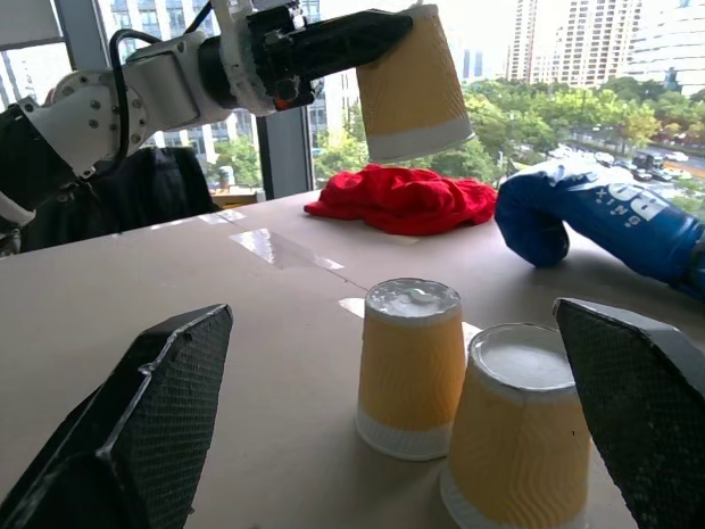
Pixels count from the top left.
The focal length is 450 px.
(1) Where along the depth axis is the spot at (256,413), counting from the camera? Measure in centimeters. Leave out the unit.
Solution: 29.1
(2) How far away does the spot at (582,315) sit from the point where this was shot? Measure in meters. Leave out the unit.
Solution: 0.089
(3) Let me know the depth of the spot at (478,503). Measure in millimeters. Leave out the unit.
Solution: 201
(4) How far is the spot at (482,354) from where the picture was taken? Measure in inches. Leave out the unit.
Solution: 8.1
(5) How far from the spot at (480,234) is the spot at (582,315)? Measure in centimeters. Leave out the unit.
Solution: 50.5
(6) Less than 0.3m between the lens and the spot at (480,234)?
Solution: no
